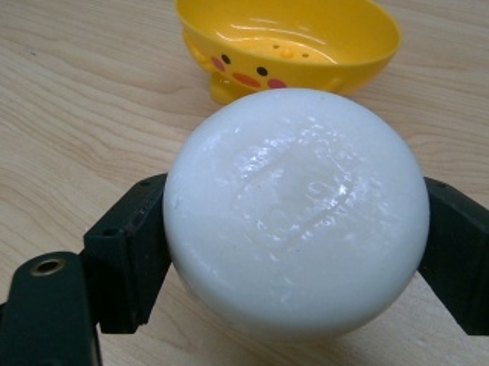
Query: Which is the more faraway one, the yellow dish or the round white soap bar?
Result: yellow dish
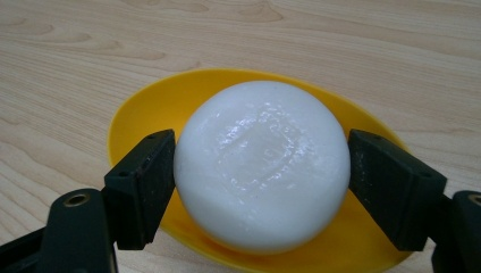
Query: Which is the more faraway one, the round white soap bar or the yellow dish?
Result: yellow dish
